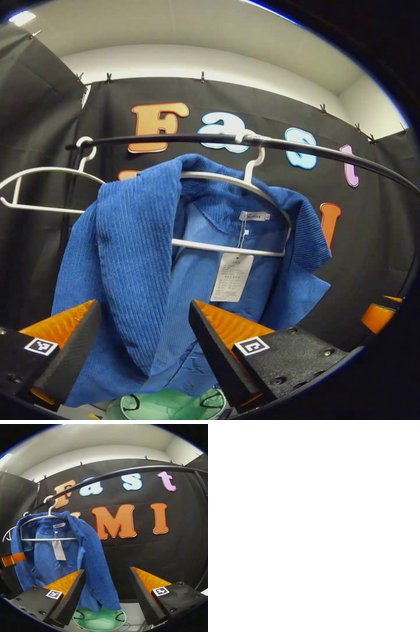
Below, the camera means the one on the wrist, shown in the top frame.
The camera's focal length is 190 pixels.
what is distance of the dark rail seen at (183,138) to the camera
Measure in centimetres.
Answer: 28.3 centimetres
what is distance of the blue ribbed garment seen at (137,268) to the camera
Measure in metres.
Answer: 0.135 metres
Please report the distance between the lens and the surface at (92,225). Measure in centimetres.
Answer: 14.4 centimetres
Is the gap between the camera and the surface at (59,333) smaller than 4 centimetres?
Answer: no
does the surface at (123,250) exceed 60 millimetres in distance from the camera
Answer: yes
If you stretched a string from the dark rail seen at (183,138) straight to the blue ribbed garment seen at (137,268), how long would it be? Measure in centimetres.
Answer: 23.9 centimetres
